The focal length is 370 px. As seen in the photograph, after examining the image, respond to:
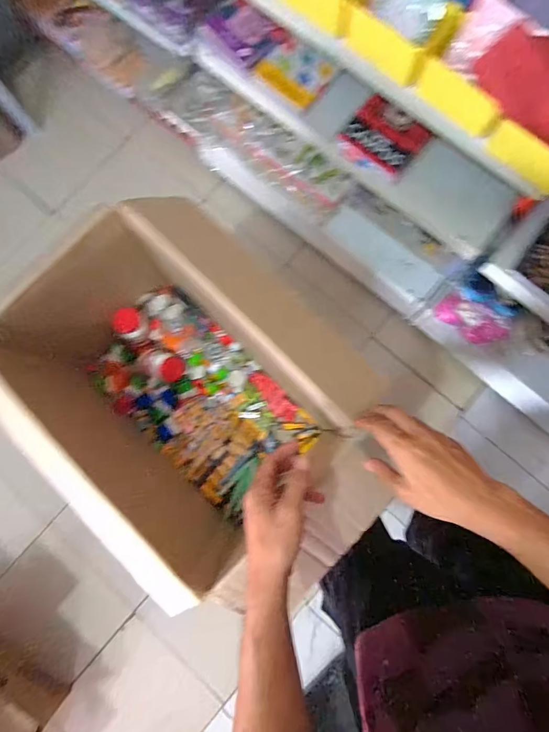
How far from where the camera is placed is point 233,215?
1.377 meters

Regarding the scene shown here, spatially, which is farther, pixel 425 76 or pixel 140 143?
pixel 140 143

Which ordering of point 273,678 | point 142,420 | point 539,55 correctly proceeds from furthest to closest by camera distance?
point 142,420 > point 539,55 > point 273,678

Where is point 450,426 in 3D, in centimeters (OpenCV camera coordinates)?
(58.3, 20.0, 123.6)

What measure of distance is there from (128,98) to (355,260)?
0.959 meters

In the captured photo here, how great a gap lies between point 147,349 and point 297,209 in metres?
0.752

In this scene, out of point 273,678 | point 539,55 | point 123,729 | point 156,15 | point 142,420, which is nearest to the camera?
point 273,678

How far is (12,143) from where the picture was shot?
1371 millimetres

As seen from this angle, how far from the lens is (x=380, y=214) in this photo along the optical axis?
115.5 centimetres

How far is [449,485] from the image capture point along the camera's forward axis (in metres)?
0.379

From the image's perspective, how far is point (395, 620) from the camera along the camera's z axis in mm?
485

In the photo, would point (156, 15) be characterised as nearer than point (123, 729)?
Yes

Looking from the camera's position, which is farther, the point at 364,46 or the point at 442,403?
the point at 442,403

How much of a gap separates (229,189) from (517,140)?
951 millimetres

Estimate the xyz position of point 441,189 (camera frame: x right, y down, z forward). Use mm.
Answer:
(386, -409, 865)

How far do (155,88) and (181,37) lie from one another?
289 millimetres

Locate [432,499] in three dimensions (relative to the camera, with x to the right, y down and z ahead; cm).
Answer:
(16.2, 13.7, 38.4)

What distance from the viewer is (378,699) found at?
43.6 centimetres

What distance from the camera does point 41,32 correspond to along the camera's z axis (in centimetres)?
131.1

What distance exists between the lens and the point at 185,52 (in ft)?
3.371

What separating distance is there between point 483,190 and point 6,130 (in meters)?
1.589

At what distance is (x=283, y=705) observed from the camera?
1.143 ft

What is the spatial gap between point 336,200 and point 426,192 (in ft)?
1.158
